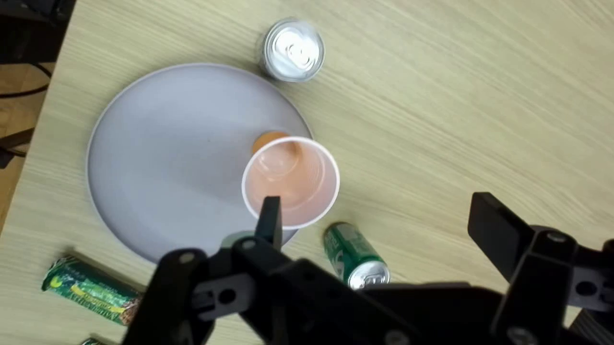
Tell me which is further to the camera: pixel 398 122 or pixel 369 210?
pixel 369 210

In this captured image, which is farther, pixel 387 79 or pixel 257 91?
pixel 387 79

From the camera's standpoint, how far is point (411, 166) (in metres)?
0.490

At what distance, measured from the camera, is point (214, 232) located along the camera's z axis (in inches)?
17.74

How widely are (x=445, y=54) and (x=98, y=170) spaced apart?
442 millimetres

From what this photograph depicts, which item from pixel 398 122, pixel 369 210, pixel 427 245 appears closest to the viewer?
pixel 398 122

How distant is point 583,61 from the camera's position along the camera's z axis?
502 mm

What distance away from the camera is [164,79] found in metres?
0.379

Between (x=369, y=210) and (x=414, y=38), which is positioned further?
(x=369, y=210)

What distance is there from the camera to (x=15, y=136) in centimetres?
95.0

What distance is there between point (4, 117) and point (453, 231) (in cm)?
122.0

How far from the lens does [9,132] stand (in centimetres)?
102.0

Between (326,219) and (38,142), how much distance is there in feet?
1.145

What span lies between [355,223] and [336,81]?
0.199 metres

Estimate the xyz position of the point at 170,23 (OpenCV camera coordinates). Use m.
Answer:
(-0.149, -0.154, 0.373)

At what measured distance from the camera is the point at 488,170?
0.521 meters

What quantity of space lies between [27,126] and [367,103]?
3.523ft

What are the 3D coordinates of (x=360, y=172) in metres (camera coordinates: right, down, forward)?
(0.068, 0.005, 0.475)

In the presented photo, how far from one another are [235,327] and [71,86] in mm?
372

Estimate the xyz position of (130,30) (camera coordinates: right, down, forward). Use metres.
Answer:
(-0.188, -0.145, 0.367)

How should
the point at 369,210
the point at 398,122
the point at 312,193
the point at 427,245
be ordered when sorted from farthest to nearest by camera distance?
the point at 427,245, the point at 369,210, the point at 398,122, the point at 312,193

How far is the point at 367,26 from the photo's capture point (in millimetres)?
419

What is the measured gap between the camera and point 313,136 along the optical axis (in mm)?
445
